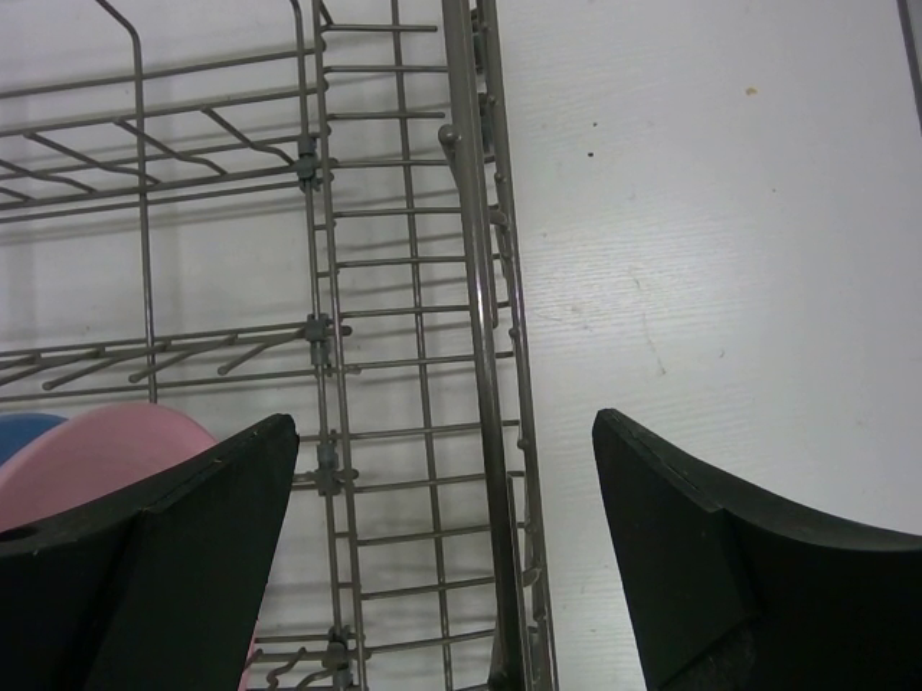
To slide the blue plate near x=20, y=428 toward the centre of the photo, which side of it should you push on, right or left?
A. left B. right
A

Say the blue plate near x=20, y=428 is blown rightward. Does it drift toward the edge or the middle of the image?
A. the middle B. the edge
A

